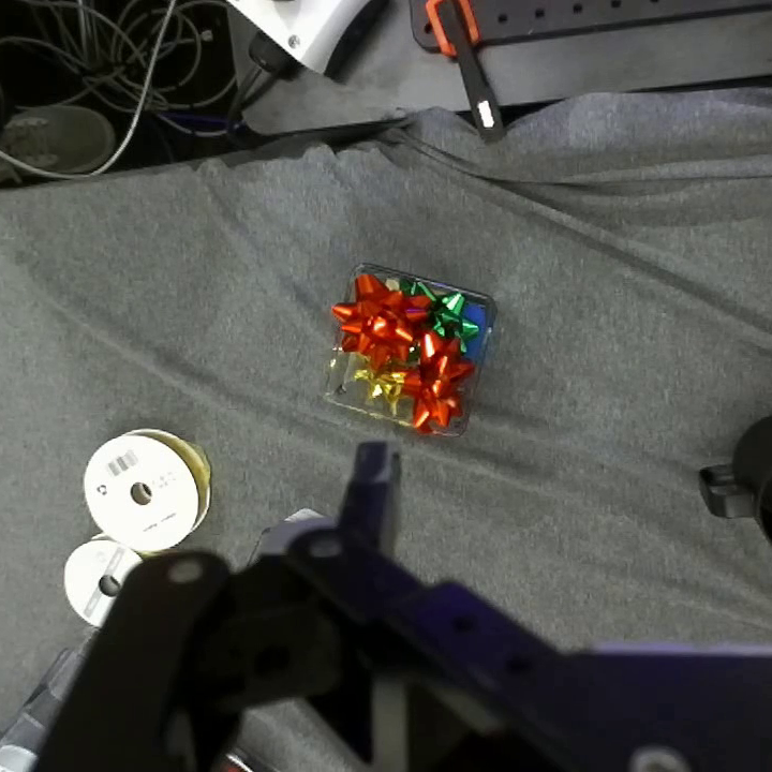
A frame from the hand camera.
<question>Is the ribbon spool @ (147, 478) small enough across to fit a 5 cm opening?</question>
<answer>No.</answer>
